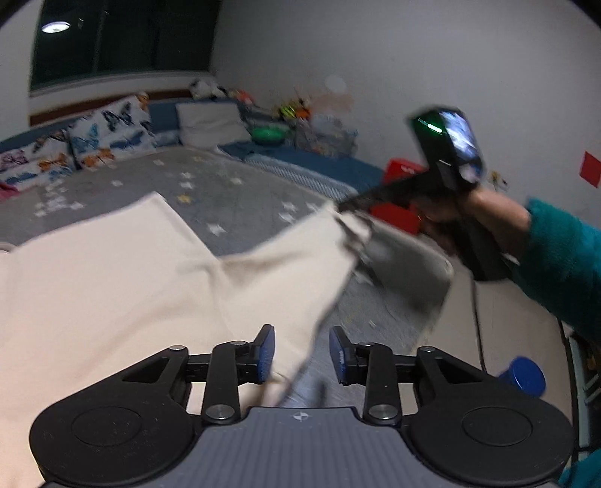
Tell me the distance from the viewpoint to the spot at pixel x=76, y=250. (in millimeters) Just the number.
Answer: 234
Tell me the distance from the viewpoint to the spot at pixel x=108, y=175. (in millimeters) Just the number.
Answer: 432
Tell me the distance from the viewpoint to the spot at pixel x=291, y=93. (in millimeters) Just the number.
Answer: 2126
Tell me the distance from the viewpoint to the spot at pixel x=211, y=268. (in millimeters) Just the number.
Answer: 234
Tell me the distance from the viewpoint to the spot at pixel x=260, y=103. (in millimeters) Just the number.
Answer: 2335
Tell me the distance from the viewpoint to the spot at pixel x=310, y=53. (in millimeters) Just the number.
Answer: 1849
